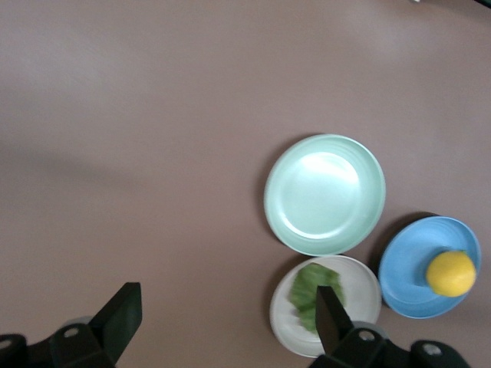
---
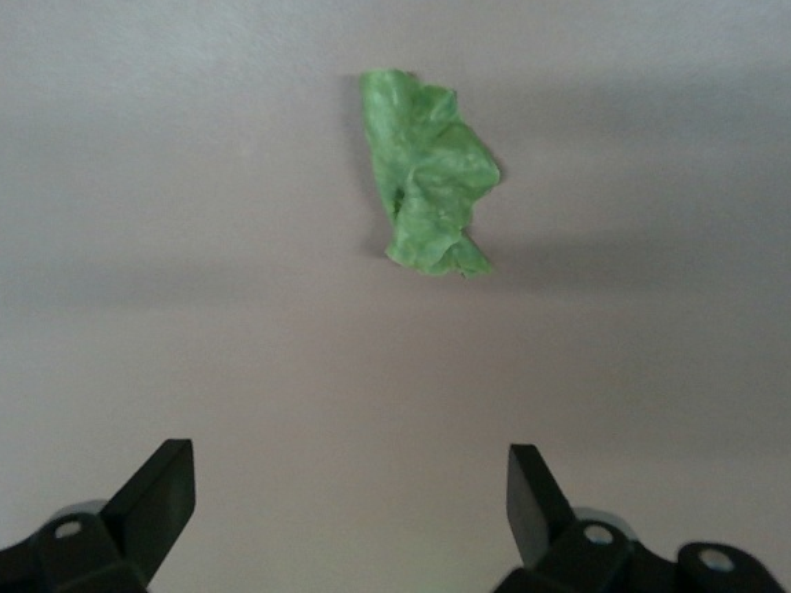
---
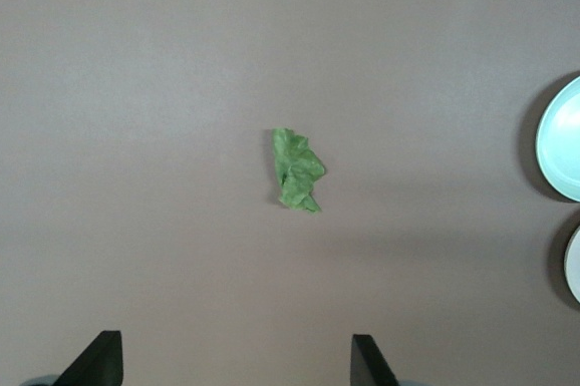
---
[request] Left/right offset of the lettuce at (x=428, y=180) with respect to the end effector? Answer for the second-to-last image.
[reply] Should be 3.6 centimetres to the right.
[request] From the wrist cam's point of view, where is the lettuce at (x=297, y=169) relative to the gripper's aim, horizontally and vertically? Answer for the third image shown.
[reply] It needs 6.3 centimetres to the right and 8.0 centimetres up.
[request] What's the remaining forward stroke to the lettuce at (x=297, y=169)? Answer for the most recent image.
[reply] 43.5 centimetres or so.
